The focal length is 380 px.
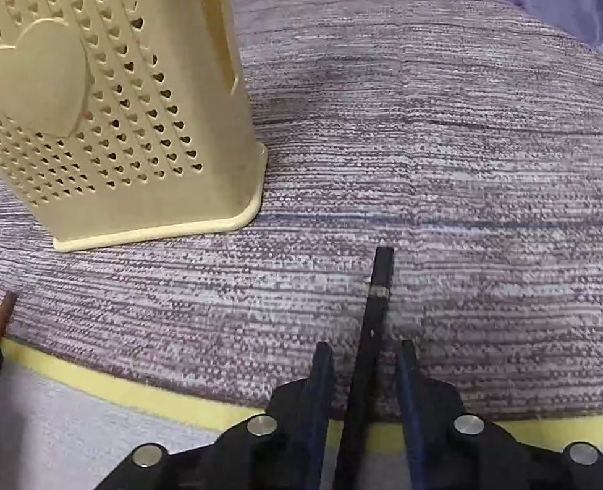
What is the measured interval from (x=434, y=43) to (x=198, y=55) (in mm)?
234

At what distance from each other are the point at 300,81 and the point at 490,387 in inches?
8.93

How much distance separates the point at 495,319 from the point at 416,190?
0.073 metres

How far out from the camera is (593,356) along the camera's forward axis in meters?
0.103

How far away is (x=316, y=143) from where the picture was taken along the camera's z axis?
0.205m

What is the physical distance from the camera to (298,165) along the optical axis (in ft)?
0.641

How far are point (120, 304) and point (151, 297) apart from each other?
18 millimetres

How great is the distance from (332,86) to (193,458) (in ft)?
0.760

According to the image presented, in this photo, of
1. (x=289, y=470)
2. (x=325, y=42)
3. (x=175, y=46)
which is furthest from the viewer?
(x=325, y=42)

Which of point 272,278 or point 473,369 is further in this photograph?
point 272,278

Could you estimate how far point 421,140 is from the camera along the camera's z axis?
0.192m

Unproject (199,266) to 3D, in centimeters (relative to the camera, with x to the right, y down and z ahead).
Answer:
(-4.6, 0.9, 16.6)

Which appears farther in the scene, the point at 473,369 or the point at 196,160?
the point at 196,160

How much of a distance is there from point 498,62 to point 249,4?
1.067ft

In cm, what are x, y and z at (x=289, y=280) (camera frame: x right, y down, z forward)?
(-0.5, 1.4, 15.3)

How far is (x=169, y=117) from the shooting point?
0.128m

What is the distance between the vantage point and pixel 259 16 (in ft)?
1.215

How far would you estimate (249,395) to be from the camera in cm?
12.7

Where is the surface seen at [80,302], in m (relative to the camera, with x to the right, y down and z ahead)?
(-0.113, 0.027, 0.167)

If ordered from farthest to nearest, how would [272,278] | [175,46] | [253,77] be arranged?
1. [253,77]
2. [272,278]
3. [175,46]

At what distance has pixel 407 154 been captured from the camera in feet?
0.614

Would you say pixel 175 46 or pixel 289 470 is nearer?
pixel 289 470

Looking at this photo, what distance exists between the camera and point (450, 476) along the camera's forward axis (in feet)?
0.200
